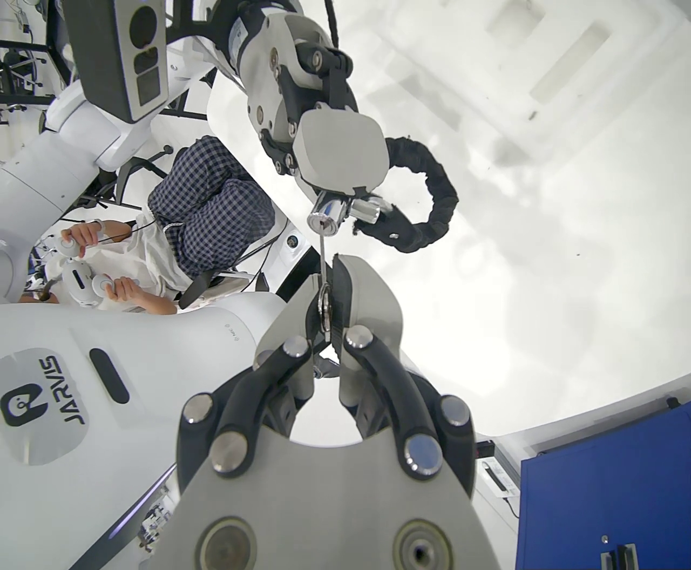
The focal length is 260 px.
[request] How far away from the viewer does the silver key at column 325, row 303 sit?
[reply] 0.117 metres
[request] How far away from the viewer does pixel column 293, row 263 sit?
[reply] 0.968 metres
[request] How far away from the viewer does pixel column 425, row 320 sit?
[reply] 0.498 metres
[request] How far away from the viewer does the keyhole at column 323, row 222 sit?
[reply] 0.139 metres
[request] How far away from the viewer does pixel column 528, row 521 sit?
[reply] 0.768 metres
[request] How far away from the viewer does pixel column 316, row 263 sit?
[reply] 0.988 metres
